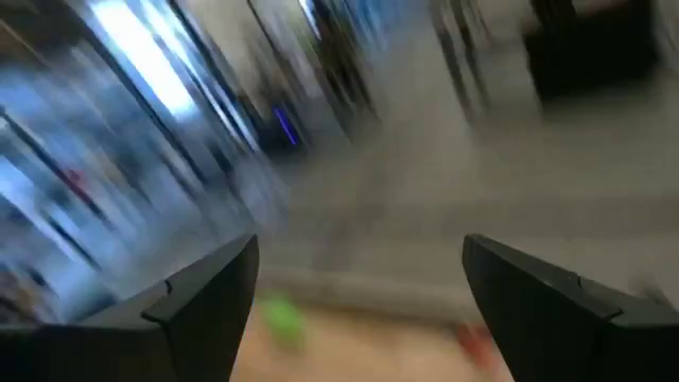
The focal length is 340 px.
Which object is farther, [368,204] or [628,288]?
[368,204]

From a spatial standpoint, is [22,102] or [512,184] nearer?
[512,184]

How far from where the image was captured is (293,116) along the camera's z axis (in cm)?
355.5

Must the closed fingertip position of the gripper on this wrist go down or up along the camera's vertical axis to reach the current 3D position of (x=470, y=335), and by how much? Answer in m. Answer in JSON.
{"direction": "down", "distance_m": 0.144}

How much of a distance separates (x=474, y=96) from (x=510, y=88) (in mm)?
257

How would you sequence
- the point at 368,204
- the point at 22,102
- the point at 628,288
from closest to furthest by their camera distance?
1. the point at 628,288
2. the point at 368,204
3. the point at 22,102

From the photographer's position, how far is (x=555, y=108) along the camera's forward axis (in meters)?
2.14

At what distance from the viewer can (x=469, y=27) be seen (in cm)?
275.8

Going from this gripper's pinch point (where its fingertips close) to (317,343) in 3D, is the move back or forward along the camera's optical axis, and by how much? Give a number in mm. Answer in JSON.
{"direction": "forward", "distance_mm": 359}

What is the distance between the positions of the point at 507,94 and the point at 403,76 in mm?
1261

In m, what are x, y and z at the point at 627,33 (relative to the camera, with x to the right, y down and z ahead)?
(1.515, -0.826, 1.791)

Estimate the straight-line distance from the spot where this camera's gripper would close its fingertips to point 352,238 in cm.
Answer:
192.0

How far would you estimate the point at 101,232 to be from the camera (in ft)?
10.41

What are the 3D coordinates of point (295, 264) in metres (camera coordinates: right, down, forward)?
(-0.257, 0.437, 2.044)

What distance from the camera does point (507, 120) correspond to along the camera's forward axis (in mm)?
2257

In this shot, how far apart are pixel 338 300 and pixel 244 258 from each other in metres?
0.44

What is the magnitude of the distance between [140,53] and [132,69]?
0.17 meters

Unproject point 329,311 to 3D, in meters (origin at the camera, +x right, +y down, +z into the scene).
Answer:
(-0.014, 0.176, 0.502)

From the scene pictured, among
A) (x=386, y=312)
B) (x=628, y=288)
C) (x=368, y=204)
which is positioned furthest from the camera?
(x=368, y=204)

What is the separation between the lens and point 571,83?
2032 mm

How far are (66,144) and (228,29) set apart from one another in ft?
5.93

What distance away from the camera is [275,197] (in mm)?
2840

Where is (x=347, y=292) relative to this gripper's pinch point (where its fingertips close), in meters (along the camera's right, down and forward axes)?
(0.002, 0.132, 0.403)

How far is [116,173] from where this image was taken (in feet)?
10.52

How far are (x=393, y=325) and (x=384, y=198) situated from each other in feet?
5.77

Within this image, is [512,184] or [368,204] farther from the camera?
[368,204]

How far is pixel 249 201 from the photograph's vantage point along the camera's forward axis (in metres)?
2.97
